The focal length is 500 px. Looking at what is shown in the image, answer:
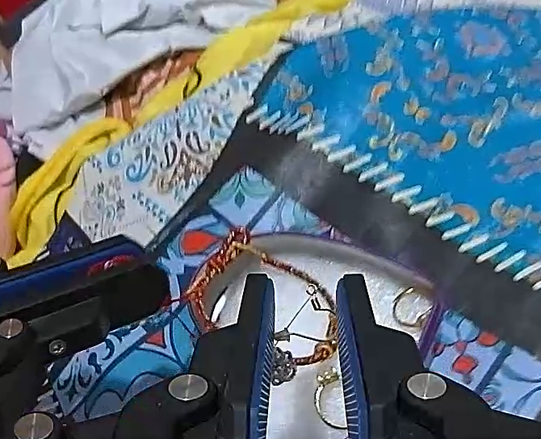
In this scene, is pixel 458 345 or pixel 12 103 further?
pixel 12 103

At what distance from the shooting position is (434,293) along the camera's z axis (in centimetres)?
17.4

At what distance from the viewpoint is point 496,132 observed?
0.788 ft

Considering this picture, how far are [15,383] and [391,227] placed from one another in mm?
173

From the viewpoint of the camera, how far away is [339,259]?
0.20 m

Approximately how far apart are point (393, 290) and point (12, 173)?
1.760ft

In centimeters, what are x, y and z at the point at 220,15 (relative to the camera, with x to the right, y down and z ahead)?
(-7.2, -27.8, 64.4)

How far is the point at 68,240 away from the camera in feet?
1.14

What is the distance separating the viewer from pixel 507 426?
0.230 ft

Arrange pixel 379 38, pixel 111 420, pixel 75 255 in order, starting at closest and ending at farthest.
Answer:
pixel 111 420, pixel 75 255, pixel 379 38

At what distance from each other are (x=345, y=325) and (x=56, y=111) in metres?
0.61

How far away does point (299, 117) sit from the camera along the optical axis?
26.7 centimetres

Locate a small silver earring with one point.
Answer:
(283, 369)

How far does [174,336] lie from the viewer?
23.1 cm

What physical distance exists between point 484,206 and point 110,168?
0.808ft

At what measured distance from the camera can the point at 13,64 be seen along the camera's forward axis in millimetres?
694

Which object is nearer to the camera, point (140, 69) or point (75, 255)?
point (75, 255)

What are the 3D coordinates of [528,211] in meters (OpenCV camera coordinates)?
(0.122, -0.002, 0.214)
